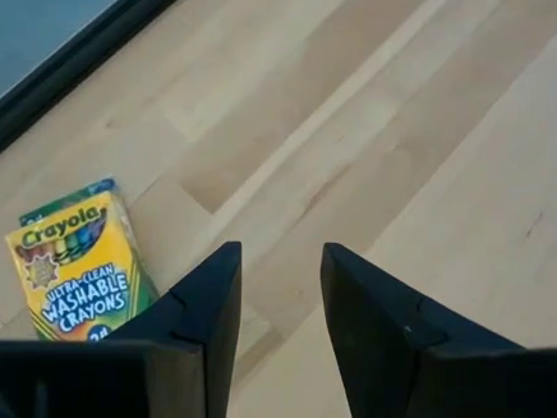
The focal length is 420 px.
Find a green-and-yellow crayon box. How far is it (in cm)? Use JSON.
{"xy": [76, 276], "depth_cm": 25.0}
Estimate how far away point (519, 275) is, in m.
0.280
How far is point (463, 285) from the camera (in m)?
0.279
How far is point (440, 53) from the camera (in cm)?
32.0
